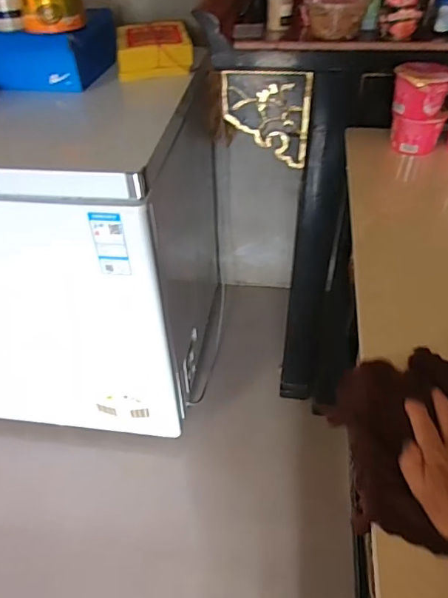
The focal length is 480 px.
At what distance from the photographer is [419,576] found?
379mm

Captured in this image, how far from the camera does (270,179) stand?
1.69 meters

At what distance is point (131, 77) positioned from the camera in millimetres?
1216

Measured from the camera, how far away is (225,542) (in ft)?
4.60

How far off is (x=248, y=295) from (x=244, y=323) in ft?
0.56

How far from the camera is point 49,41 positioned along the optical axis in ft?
3.66

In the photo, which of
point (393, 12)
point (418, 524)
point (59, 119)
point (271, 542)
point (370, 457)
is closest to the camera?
point (418, 524)

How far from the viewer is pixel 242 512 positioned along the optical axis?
142.7 centimetres

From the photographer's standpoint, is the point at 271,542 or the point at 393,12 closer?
the point at 393,12

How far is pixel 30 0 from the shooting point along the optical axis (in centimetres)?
106.6

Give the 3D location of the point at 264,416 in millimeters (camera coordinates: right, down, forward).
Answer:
(128, 373, 1519)

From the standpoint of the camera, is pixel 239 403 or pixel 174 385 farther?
pixel 239 403

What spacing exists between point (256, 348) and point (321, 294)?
1.695 ft

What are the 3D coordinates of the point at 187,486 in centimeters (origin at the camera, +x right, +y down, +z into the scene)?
(-11.4, 58.6, 147.7)

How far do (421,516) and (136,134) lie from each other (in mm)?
1129

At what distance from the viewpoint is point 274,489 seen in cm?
143.2

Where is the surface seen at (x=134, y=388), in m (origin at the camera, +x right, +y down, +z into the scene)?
(-0.248, 0.251, 1.327)

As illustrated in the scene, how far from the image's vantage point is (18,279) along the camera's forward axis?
1.30m

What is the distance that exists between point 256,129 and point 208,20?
225mm

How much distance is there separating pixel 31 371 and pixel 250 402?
2.236 feet

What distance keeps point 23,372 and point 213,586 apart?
832 mm

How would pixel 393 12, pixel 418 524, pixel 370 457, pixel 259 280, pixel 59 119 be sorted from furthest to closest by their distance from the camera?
pixel 259 280 > pixel 59 119 > pixel 393 12 > pixel 370 457 > pixel 418 524

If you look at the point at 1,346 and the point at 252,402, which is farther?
the point at 252,402
